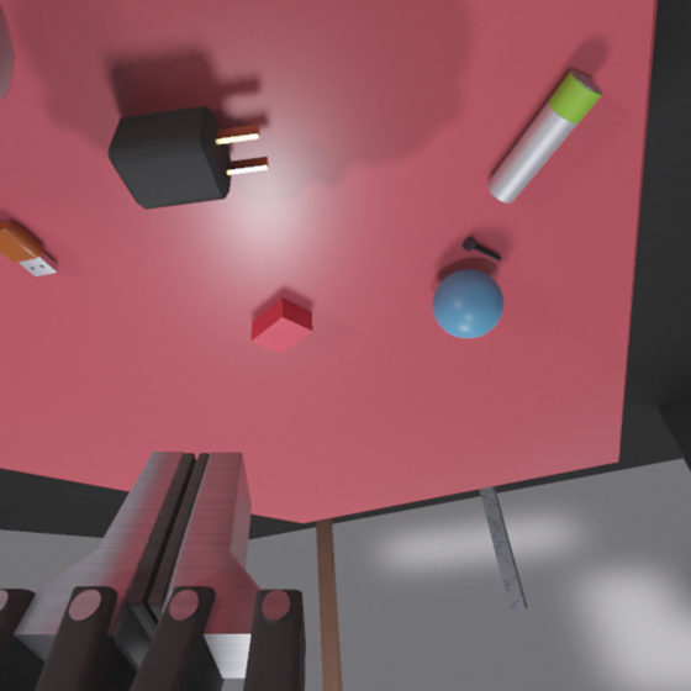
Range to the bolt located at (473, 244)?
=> Its depth is about 218 mm.
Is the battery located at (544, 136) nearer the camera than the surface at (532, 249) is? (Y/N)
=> Y
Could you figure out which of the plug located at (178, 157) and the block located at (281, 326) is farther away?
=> That would be the block.
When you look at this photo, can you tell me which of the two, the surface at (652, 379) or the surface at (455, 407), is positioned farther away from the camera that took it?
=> That would be the surface at (652, 379).
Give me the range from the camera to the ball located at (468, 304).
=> I'd say 220 mm.
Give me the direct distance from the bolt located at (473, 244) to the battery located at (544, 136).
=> That's roughly 64 mm.
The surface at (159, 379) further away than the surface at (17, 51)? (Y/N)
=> Y
